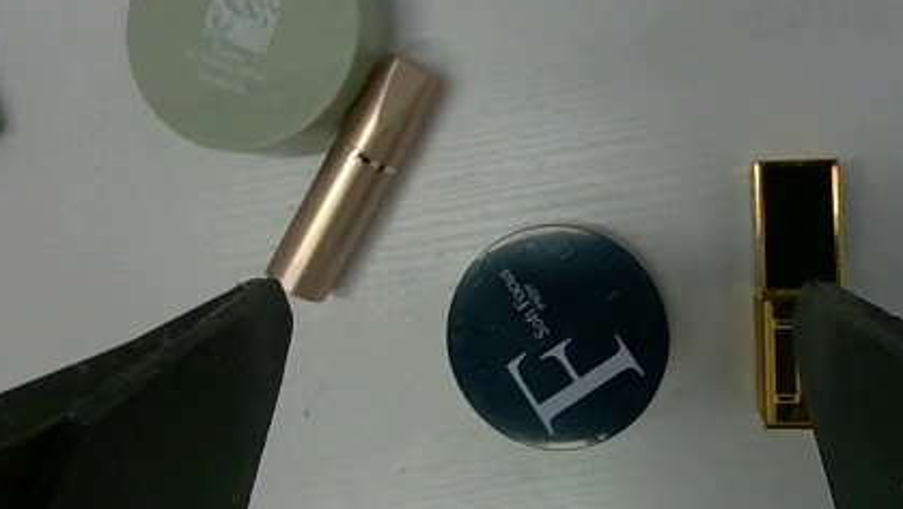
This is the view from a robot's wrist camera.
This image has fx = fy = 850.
> Check whether the blue round compact at (559, 335) measures more than 8 cm from side to side.
No
> Depth to the sage compact at (253, 20), please.
About 25.1 cm
> what's the real distance the rose-gold tube at (354, 180) to the blue round compact at (559, 335)
About 7.7 cm
